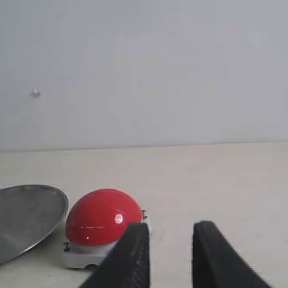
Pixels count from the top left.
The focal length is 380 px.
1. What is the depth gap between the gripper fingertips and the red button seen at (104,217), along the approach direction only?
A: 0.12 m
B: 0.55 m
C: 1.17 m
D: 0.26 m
D: 0.26 m
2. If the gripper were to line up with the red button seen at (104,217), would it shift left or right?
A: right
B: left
B: left
